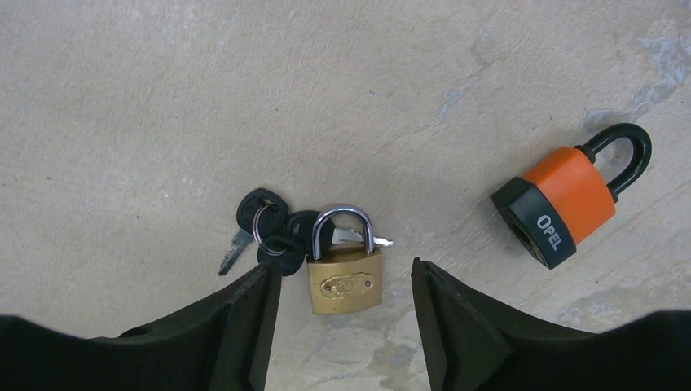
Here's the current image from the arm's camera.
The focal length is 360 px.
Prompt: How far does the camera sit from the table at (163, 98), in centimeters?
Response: It's 15.0 centimeters away.

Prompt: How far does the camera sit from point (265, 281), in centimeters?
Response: It's 12.1 centimeters away.

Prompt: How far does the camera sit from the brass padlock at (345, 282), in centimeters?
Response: It's 17.5 centimeters away.

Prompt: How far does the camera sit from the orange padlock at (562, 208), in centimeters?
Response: It's 15.7 centimeters away.

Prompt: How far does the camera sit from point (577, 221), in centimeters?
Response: It's 16.0 centimeters away.

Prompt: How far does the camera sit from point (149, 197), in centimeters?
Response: It's 16.5 centimeters away.

